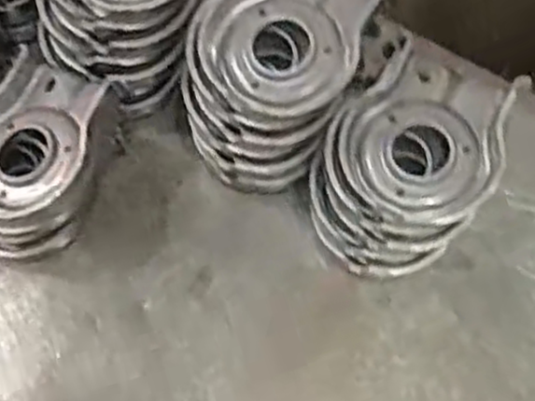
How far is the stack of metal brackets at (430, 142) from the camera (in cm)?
52.5
